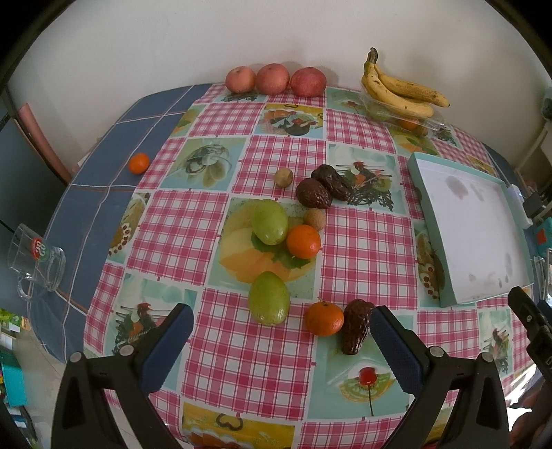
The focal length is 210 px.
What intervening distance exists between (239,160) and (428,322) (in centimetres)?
33.9

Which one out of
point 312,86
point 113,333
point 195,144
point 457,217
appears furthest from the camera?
point 312,86

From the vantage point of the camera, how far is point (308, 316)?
0.184m

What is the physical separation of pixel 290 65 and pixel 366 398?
639mm

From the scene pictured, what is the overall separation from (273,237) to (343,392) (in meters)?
0.176

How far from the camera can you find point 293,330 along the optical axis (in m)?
0.199

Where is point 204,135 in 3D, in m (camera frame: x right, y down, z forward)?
(-0.133, -0.192, 0.327)

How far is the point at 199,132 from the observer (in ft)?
1.088

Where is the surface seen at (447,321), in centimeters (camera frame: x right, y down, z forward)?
(21.4, 10.0, 19.2)

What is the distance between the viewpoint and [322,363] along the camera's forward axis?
182 mm

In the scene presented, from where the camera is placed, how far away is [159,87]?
44.2cm

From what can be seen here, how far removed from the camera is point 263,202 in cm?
22.4

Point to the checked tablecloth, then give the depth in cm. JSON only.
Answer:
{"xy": [241, 362], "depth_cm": 18.2}

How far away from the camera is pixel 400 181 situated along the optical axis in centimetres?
28.1

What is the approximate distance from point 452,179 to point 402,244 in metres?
0.198

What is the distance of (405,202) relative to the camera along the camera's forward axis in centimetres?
26.4

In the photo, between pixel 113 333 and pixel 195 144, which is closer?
pixel 113 333

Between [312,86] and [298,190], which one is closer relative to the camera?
[298,190]
